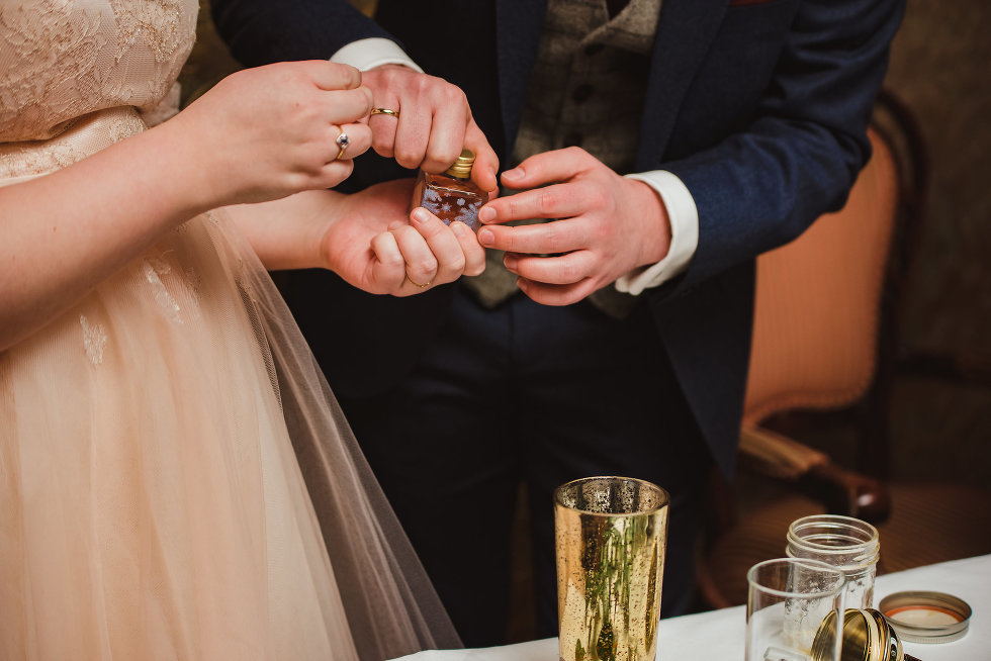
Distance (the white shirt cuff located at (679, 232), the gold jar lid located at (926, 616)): 37 cm
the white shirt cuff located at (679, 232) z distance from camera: 106 cm
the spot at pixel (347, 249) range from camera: 97 cm
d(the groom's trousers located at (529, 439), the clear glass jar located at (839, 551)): 51 cm
